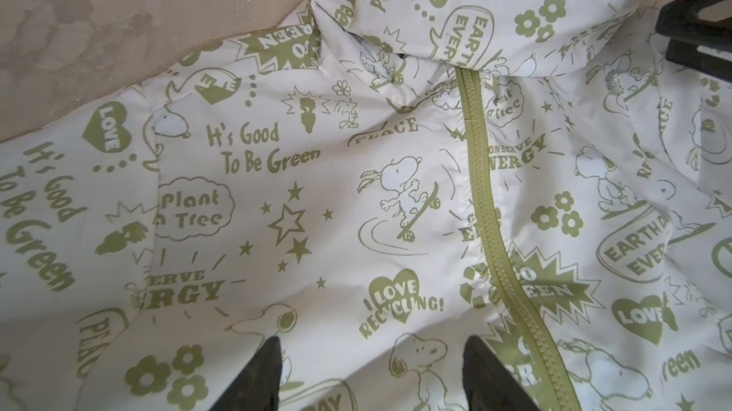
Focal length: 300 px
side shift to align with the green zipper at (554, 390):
Right 10.1 cm
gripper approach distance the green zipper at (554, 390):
3.9 cm
